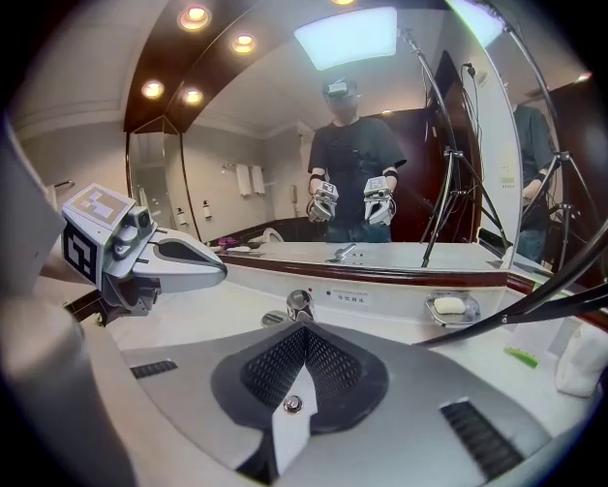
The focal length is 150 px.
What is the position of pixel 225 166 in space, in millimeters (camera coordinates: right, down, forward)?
(-893, -879, 1442)

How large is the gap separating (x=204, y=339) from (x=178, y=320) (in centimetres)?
17.5

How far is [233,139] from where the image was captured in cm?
149.1

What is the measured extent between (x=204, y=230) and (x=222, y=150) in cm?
93.7

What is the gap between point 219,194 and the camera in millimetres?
1414

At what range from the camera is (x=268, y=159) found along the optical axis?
6.294ft

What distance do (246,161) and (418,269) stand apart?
205.0 cm

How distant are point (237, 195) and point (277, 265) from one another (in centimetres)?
151.9

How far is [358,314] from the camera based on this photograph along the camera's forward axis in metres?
0.329

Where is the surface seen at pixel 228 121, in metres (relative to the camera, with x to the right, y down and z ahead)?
(-0.895, -1.452, 1.345)

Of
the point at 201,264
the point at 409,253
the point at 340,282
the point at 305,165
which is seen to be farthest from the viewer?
the point at 305,165

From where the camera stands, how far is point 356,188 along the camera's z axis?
76.3 centimetres

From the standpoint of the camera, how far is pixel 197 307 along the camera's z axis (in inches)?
17.70

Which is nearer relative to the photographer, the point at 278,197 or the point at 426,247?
the point at 426,247

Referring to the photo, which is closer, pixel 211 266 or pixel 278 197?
pixel 211 266

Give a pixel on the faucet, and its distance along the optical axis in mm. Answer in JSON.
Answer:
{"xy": [298, 304], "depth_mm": 269}

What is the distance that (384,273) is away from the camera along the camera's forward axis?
277mm

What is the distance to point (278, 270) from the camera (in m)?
0.416
